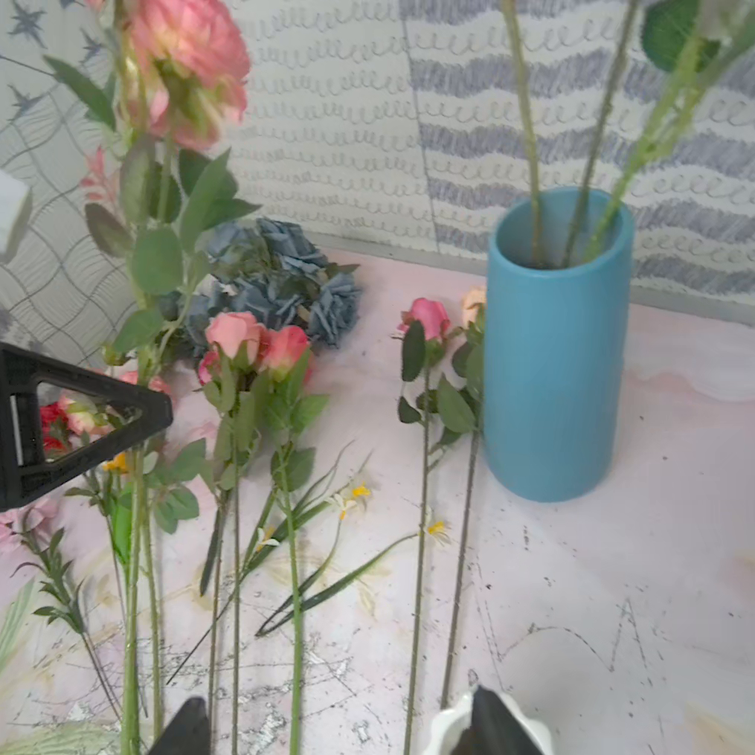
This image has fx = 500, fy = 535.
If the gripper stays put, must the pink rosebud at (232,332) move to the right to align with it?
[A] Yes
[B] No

A

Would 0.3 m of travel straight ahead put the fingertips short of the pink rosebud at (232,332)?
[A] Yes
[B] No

A

